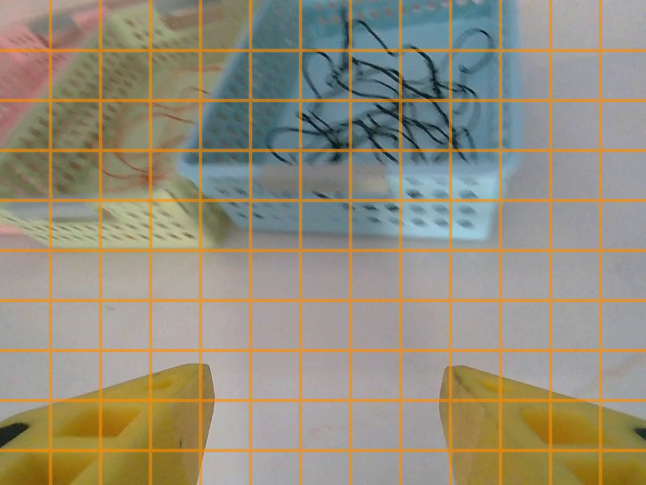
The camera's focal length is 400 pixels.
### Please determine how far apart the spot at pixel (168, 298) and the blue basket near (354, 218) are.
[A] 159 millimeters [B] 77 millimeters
A

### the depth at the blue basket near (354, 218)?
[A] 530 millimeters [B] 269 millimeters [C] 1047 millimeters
B

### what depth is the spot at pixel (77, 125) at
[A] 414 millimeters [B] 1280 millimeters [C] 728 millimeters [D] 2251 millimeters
A

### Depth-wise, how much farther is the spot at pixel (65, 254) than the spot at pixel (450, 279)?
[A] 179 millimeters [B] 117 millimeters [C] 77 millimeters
B

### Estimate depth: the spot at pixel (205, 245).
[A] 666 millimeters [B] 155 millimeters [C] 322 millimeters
C

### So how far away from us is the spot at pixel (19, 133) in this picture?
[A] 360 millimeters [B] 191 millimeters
A

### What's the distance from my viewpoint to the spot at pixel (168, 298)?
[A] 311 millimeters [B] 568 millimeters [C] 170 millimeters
A

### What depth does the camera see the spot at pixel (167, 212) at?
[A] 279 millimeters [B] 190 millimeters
A

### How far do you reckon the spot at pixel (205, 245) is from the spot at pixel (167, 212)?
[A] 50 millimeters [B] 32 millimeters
A

